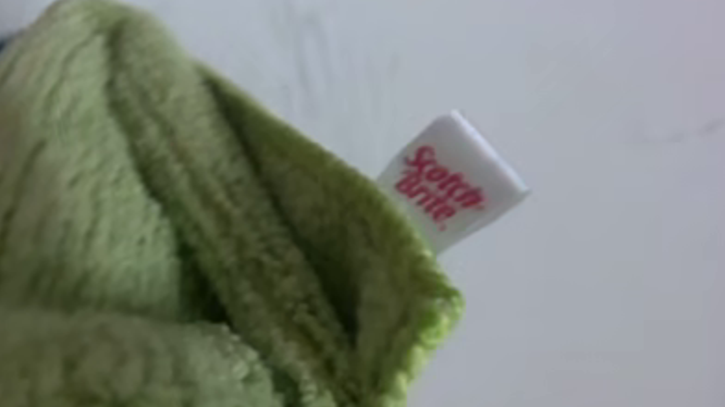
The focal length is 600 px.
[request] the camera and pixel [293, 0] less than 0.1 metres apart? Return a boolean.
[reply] false
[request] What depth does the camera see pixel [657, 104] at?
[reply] 29.9 centimetres.
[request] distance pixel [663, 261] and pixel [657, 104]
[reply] Roughly 9.0 centimetres.
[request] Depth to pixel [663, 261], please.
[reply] Depth: 33.8 centimetres.
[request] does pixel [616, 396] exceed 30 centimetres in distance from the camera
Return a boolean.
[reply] true
